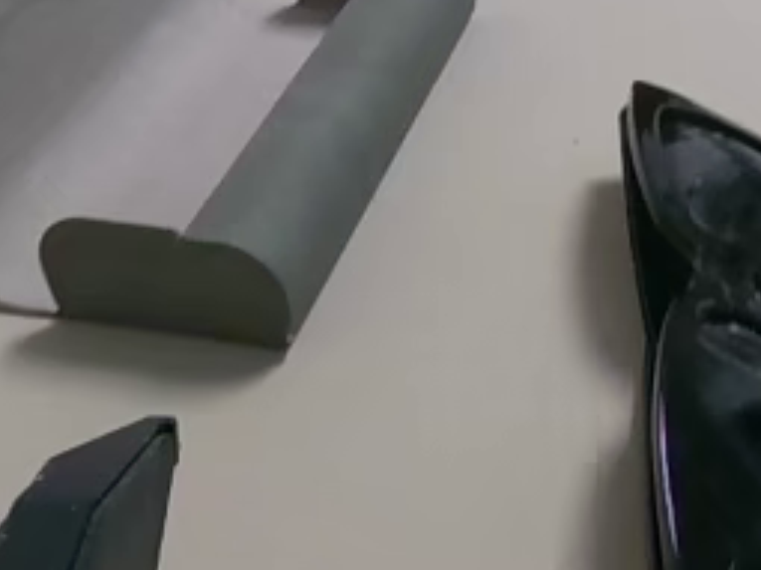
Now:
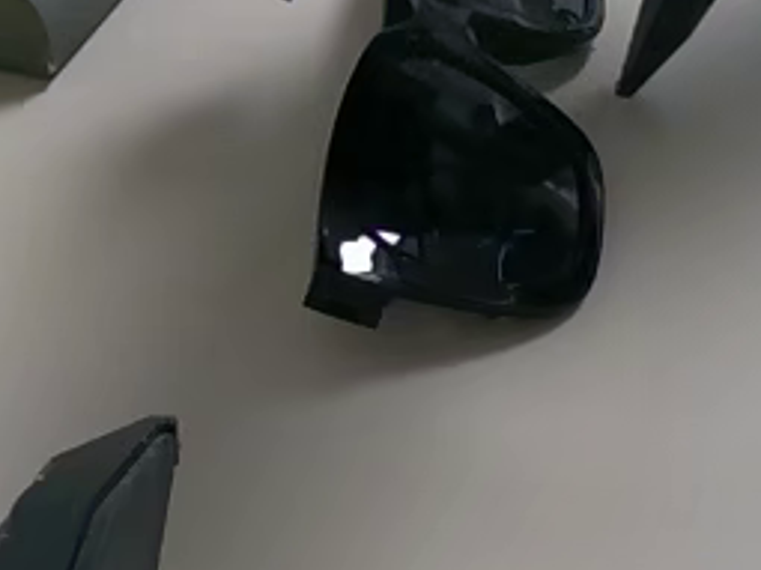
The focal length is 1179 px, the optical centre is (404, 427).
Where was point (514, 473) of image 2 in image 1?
out of view
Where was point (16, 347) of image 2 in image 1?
out of view
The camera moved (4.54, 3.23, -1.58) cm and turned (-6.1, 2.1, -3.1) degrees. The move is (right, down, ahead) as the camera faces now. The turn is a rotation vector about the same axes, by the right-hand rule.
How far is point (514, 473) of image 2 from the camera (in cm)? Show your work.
In image 1: out of view, so can't triangulate
Depth ≈ 18.6 cm
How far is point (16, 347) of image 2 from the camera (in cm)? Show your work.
In image 1: out of view, so can't triangulate
Depth ≈ 20.6 cm
